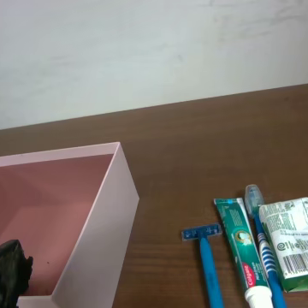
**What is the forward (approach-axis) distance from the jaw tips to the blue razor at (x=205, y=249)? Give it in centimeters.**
13.6

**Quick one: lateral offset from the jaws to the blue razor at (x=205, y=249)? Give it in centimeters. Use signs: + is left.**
-4.5

